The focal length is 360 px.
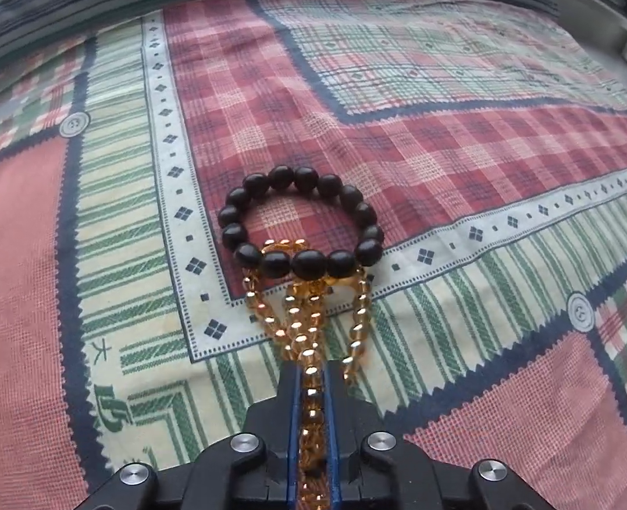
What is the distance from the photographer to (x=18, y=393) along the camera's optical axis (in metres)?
0.111

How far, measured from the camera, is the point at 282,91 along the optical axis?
0.225m

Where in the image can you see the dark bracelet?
(303, 224)

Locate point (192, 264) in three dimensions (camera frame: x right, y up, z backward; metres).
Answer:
(-0.054, -0.004, -0.155)

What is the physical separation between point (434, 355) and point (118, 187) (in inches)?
7.12

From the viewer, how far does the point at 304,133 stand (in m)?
0.206

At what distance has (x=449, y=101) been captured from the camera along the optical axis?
0.242 metres

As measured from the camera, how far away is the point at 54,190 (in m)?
0.172

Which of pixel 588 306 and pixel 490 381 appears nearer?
pixel 490 381

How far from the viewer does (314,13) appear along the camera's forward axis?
1.011 feet

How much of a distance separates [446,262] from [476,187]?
61mm

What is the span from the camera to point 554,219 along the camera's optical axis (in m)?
0.189

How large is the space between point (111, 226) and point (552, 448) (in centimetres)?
23.9

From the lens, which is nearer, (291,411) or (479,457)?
(291,411)

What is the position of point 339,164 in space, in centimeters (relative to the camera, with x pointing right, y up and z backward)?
(1.4, 5.0, -19.2)

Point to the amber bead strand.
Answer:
(309, 337)

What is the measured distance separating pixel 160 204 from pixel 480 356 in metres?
0.170

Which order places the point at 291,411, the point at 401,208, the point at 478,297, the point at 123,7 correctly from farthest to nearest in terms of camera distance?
1. the point at 123,7
2. the point at 401,208
3. the point at 478,297
4. the point at 291,411

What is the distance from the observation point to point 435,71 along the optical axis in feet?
0.882
